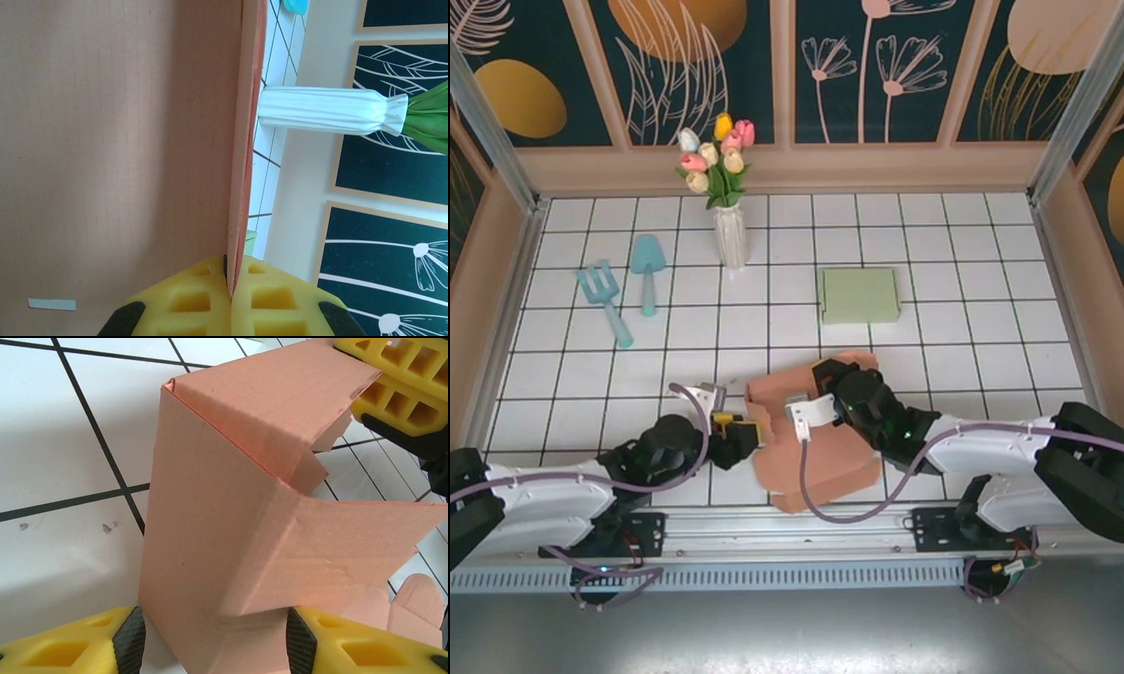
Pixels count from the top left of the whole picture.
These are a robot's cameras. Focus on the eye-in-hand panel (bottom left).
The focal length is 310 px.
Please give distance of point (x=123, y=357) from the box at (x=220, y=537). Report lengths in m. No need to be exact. Approximately 0.19 meters.
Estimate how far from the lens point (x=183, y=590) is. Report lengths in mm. Estimated at 102 millimeters.
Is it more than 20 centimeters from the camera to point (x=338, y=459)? yep
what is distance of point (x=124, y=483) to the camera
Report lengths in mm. I'd estimate 166 millimeters.
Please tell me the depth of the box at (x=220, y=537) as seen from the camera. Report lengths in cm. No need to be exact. Somewhere near 8 centimeters.
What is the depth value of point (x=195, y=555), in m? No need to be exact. Maybe 0.09 meters.
